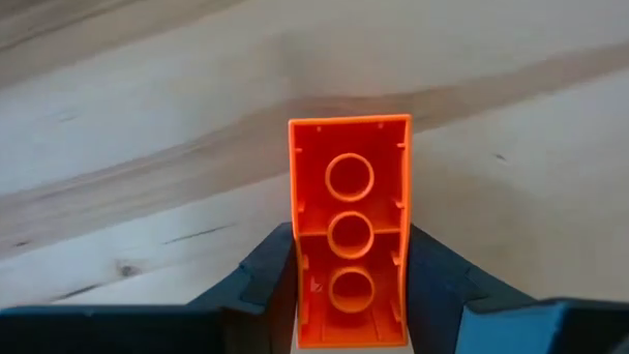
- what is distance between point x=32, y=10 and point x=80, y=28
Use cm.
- 1.7 cm
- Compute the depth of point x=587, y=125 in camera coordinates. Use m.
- 0.098 m
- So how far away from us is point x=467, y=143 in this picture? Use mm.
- 102 mm
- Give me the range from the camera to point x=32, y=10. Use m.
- 0.109 m
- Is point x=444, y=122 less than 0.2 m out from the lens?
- Yes
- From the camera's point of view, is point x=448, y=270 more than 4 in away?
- No
